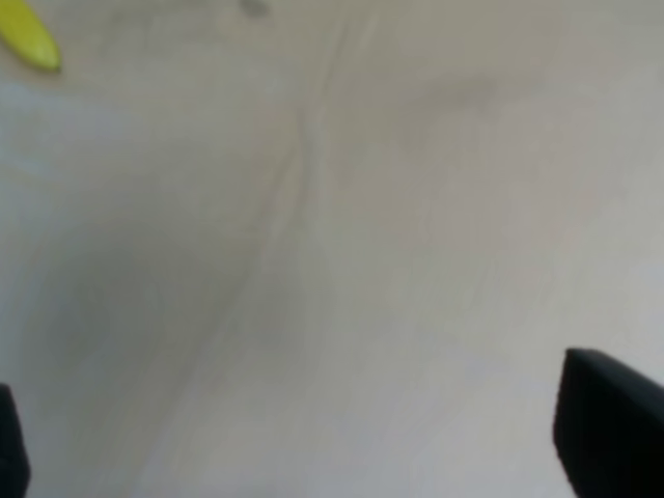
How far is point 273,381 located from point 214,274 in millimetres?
83

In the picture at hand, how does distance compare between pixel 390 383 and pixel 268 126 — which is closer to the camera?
pixel 390 383

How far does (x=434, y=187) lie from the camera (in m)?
0.454

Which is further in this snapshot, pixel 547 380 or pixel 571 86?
pixel 571 86

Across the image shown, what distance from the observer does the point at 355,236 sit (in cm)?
44.0

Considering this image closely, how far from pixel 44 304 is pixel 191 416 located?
0.124 meters

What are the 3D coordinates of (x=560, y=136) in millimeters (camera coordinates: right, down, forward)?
(163, -92, 471)

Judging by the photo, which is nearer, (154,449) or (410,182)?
(154,449)

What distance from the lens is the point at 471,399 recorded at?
40.0 cm

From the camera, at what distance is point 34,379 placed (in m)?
0.400

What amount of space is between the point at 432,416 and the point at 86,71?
35.5 centimetres

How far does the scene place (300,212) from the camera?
445 mm

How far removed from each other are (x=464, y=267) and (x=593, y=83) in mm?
185

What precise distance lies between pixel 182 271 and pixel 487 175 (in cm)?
22.4

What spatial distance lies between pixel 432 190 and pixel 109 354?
9.57 inches

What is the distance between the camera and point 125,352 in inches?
16.02

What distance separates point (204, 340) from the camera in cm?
41.1

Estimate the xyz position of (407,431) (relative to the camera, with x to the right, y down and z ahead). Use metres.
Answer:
(0.042, 0.104, 0.392)

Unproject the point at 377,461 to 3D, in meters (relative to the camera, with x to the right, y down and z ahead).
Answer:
(0.023, 0.120, 0.386)

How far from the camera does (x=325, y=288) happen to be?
0.425 meters

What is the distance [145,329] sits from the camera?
41.3cm
